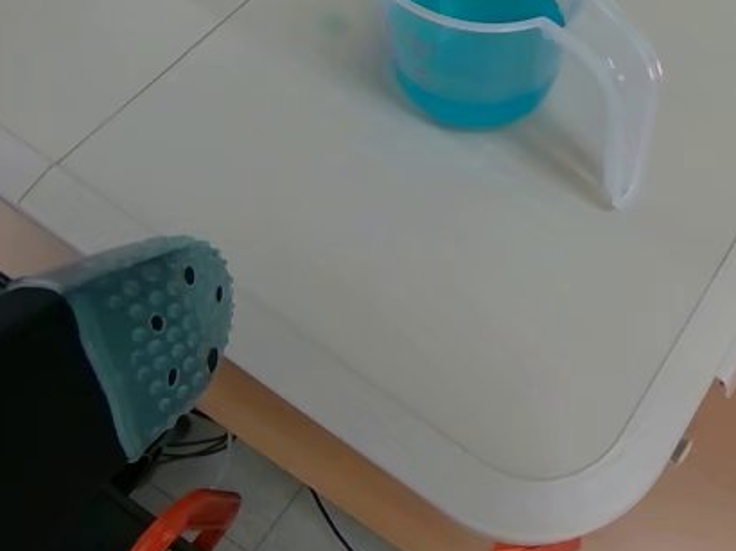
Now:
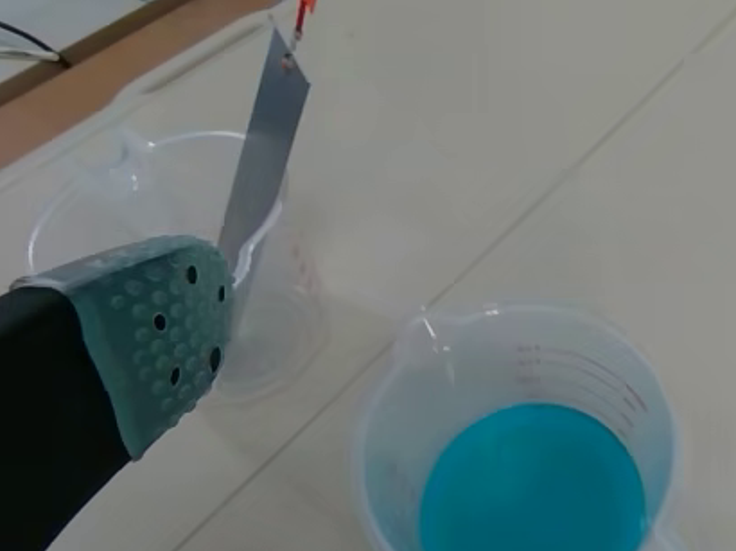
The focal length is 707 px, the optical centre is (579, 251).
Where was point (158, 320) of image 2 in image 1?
on the gripper
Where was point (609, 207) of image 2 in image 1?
out of view
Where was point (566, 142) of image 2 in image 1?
out of view
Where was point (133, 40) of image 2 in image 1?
out of view
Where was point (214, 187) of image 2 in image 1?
out of view
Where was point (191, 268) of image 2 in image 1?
on the gripper
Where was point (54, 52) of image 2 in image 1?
out of view
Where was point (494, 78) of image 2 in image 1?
out of view
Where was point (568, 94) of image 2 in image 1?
out of view
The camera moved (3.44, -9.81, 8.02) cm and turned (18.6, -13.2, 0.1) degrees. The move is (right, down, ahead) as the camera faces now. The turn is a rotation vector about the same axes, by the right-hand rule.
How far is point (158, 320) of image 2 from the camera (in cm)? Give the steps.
Match in image 1: it moves with the camera, so can't triangulate
Depth by eye ~ 9.4 cm
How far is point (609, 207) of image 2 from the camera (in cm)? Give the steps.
Match in image 1: out of view, so can't triangulate
Depth by eye ~ 36.3 cm
